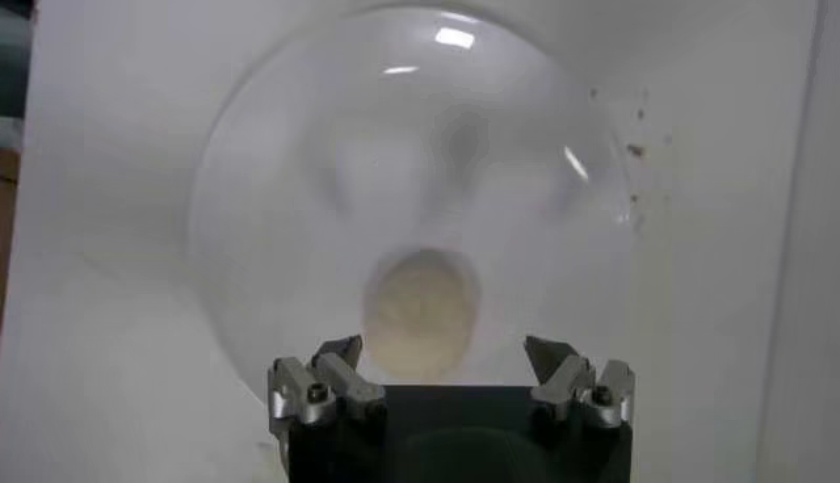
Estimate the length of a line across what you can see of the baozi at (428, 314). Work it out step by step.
Actual span ≈ 8.5 cm
Edges: (365, 314), (477, 314)
Span in pixels = 477 - 365 = 112 px
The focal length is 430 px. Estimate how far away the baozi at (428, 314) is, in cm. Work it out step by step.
Distance from the camera = focal length * actual span / span in pixels = 430 * 8.5 / 112 = 32.6 cm
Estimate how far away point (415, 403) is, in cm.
15.6
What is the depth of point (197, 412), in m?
0.312
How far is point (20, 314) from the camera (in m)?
0.295
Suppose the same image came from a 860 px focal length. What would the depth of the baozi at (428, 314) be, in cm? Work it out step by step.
Distance from the camera = focal length * actual span / span in pixels = 860 * 8.5 / 112 = 65.3 cm
